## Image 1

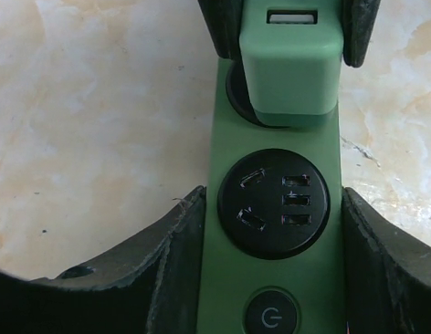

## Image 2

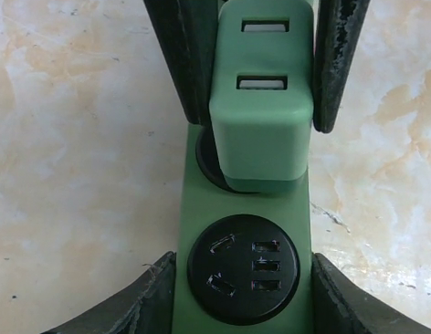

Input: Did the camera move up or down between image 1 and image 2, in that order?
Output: up
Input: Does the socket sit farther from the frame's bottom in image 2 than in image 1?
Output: no
